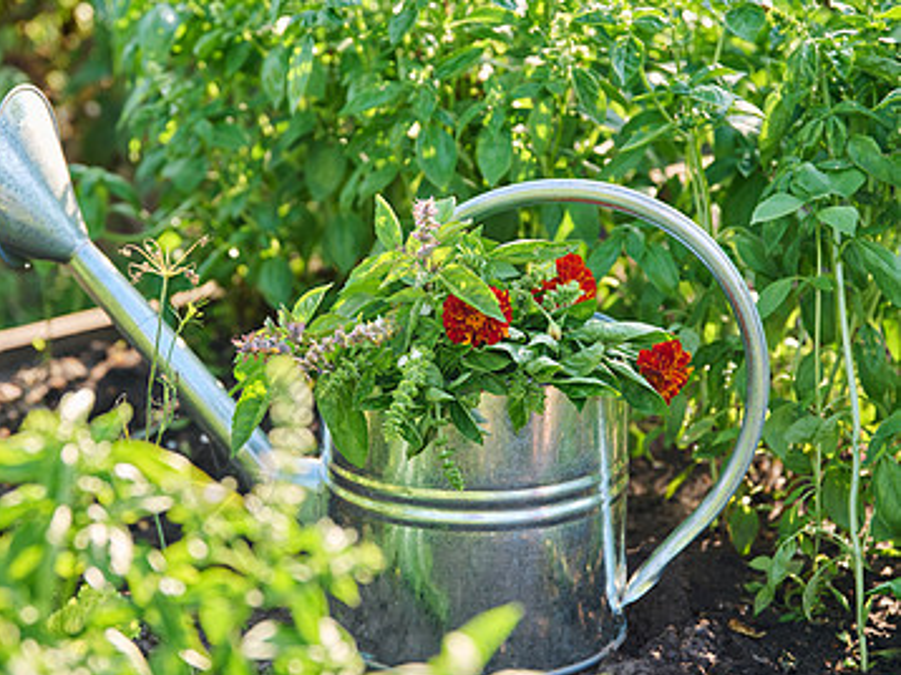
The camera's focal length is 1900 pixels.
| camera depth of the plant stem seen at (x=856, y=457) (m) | 1.36 |
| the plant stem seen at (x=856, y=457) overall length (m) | 0.31 |
